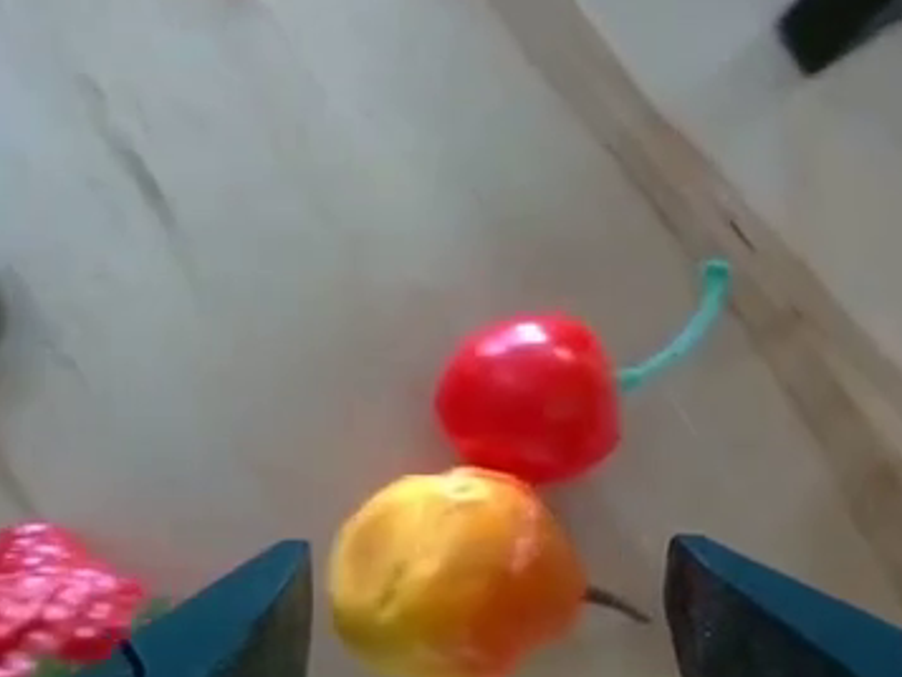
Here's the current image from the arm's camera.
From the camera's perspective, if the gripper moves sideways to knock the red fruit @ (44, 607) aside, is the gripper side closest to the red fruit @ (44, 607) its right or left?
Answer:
Left
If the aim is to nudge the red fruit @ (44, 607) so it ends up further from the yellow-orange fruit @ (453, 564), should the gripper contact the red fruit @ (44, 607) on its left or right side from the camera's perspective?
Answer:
Right
